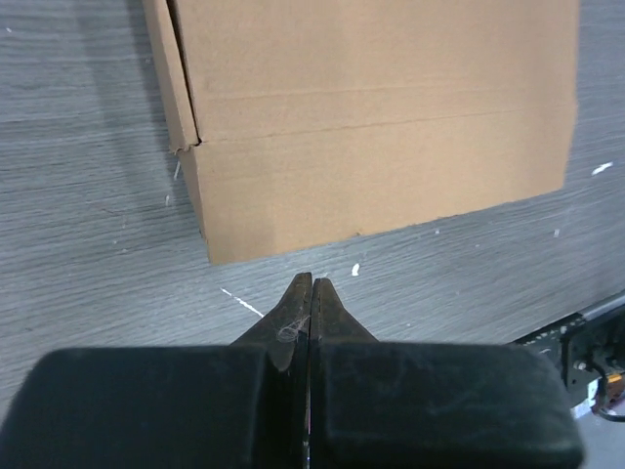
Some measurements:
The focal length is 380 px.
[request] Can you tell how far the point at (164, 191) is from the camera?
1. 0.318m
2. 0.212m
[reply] 2.
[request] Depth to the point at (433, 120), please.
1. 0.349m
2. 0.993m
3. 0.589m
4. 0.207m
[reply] 4.
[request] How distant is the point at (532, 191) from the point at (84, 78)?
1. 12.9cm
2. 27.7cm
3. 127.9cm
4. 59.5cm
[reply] 2.
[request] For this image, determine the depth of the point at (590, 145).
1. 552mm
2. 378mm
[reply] 2.
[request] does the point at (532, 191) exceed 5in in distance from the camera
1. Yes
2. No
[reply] 1.
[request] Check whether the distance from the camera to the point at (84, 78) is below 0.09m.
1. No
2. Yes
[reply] 1.
